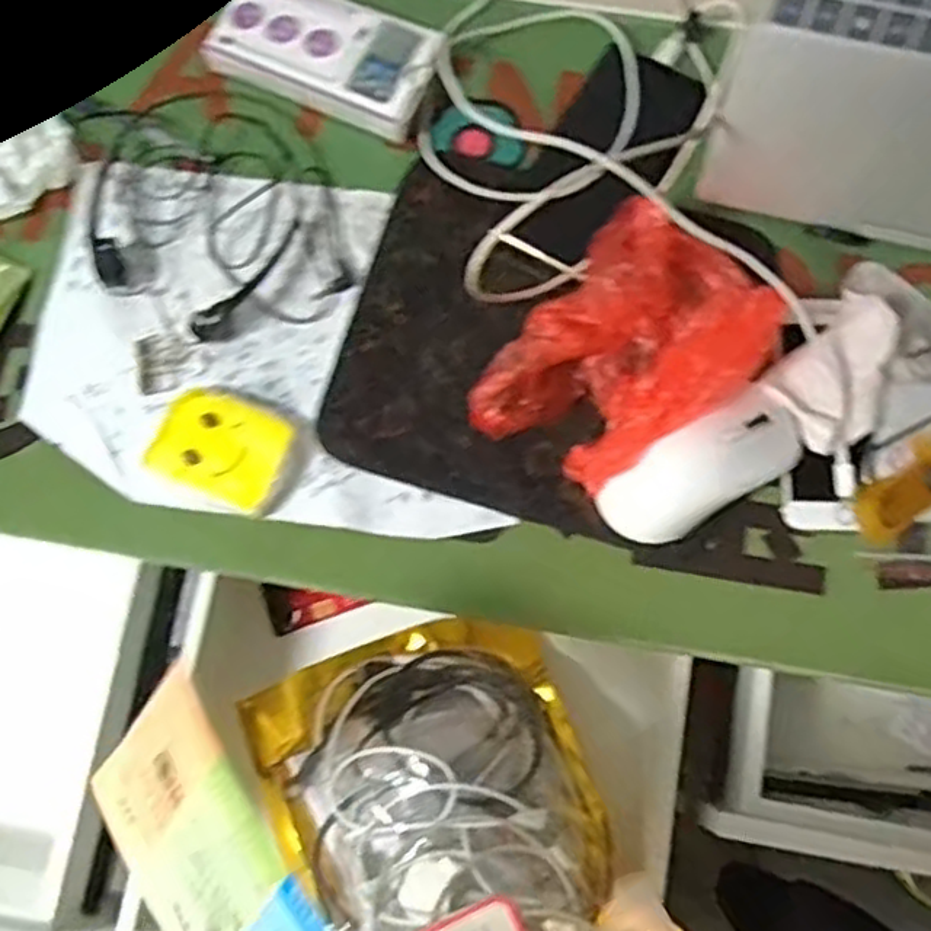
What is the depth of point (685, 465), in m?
0.48
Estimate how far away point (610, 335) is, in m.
0.47
